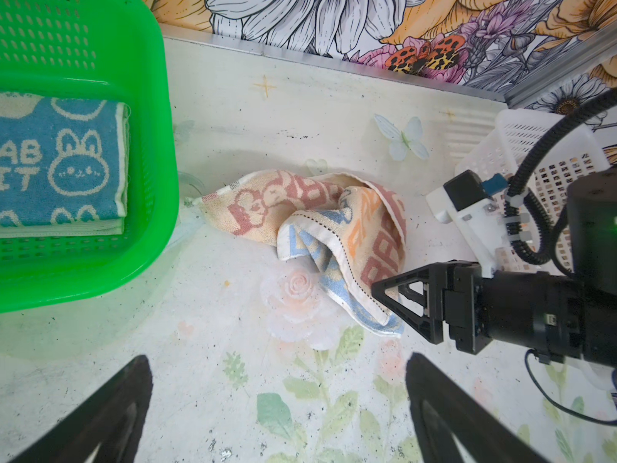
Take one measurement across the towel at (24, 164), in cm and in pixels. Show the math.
Real size ≈ 13.2 cm
Edges: (24, 93), (24, 237)
Size in pixels = 237 - 93 = 144 px
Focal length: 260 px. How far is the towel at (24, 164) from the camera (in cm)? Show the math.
Depth = focal length · real size / size in pixels = 260 · 13.2 / 144 = 23.8 cm
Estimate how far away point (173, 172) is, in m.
0.208
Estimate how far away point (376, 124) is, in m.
0.435
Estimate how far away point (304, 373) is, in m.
0.295
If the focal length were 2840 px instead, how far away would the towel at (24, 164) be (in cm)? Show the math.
Depth = focal length · real size / size in pixels = 2840 · 13.2 / 144 = 260.3 cm
